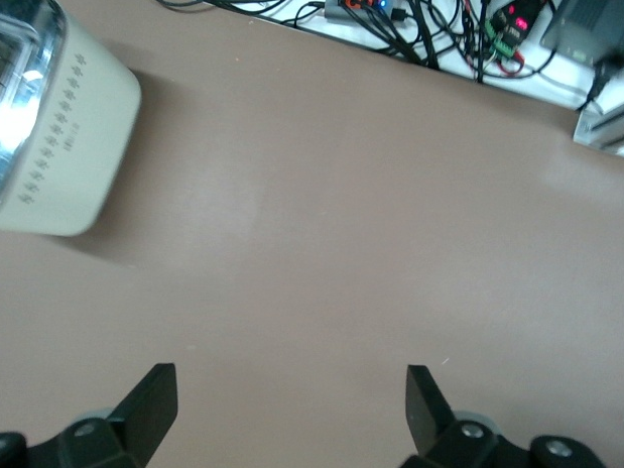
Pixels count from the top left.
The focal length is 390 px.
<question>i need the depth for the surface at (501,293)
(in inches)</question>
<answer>Its depth is about 20.2 in.</answer>
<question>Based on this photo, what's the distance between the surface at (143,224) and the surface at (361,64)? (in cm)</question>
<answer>The distance is about 37.8 cm.</answer>
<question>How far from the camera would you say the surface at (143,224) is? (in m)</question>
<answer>Its depth is about 0.547 m.</answer>
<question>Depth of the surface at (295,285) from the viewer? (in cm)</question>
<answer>It's about 52.8 cm away.</answer>
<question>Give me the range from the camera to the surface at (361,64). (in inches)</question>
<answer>21.6 in.</answer>
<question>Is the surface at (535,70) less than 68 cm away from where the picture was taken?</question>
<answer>Yep.</answer>
